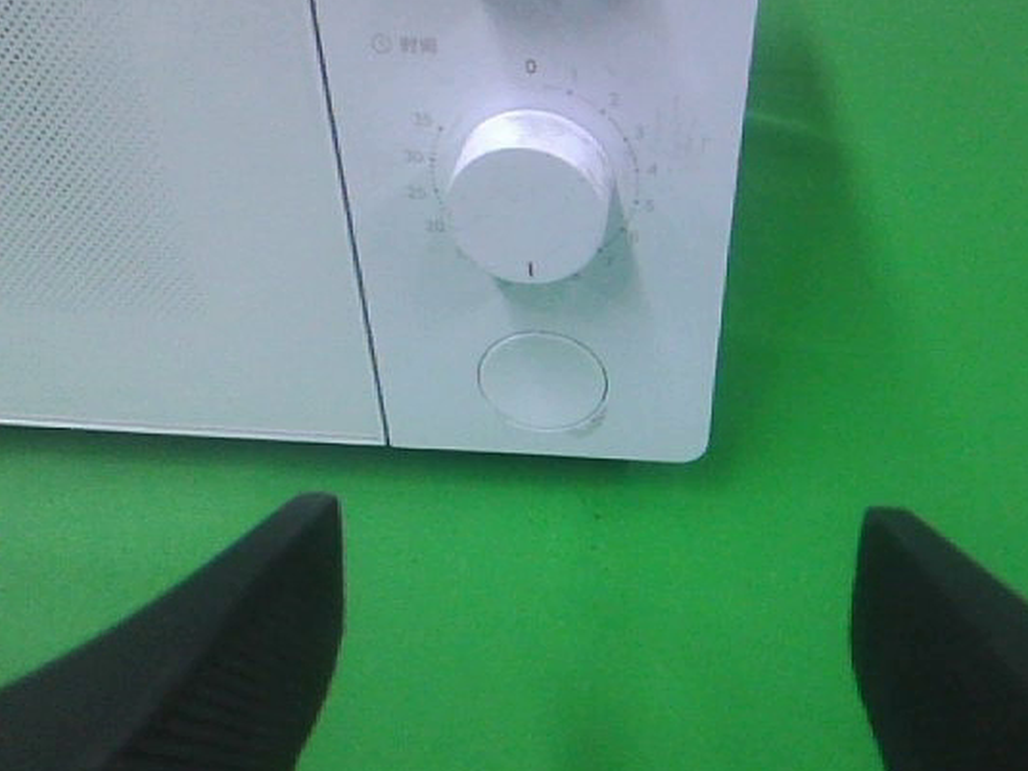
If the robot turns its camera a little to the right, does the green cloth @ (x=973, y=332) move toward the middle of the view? yes
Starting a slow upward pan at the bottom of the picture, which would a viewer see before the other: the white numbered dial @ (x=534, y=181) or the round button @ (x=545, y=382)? the round button
